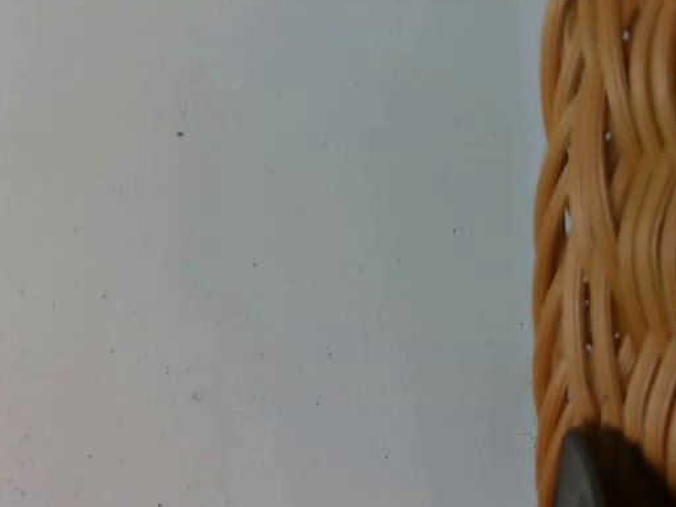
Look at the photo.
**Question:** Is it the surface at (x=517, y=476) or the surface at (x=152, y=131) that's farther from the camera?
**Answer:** The surface at (x=517, y=476).

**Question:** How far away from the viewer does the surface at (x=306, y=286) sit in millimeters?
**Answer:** That's 266 mm.

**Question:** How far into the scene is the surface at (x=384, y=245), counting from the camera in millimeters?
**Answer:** It's about 275 mm away.

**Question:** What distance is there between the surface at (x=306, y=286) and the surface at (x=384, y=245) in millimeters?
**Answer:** My estimate is 31 mm.

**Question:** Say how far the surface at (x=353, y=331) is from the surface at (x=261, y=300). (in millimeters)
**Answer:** About 34 mm apart.

